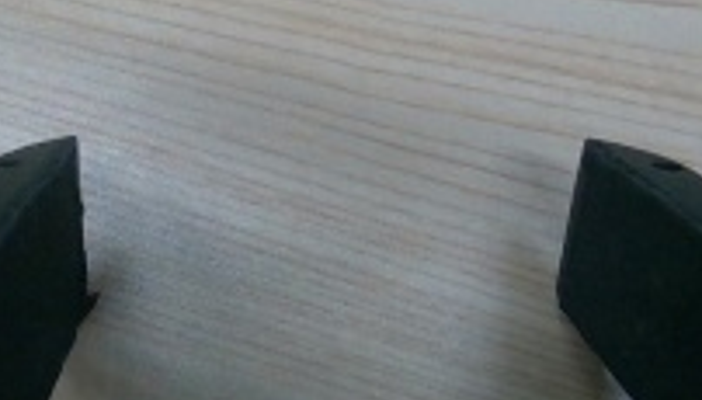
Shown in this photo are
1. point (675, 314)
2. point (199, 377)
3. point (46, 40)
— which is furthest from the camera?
point (46, 40)

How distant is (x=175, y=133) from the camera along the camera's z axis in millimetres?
115

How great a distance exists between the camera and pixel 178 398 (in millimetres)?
98

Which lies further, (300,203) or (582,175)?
(300,203)

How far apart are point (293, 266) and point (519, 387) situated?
0.034 metres

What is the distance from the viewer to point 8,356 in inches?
2.66

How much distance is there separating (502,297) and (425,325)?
1.2 cm

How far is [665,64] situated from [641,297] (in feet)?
0.201

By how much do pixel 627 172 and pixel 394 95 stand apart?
45 mm

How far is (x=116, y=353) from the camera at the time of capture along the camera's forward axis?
9.9cm

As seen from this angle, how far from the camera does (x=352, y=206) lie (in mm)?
113

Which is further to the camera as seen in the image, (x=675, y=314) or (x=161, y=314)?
(x=161, y=314)

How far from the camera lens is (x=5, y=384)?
6.7 cm

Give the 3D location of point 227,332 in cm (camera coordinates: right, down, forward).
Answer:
(-1.7, 1.8, 10.2)

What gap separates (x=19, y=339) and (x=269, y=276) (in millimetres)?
42

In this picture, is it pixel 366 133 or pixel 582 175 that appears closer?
pixel 582 175

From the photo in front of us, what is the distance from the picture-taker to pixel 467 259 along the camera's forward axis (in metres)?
0.111

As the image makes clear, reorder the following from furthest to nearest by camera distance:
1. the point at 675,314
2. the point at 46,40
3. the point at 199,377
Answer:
1. the point at 46,40
2. the point at 199,377
3. the point at 675,314

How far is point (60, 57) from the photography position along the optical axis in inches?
4.67

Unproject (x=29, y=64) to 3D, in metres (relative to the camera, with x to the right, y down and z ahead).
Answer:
(-0.053, -0.022, 0.117)

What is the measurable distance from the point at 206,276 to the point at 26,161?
3.3 cm

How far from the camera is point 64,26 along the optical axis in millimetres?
122

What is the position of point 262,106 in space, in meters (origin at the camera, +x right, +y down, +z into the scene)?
(-0.014, -0.015, 0.119)
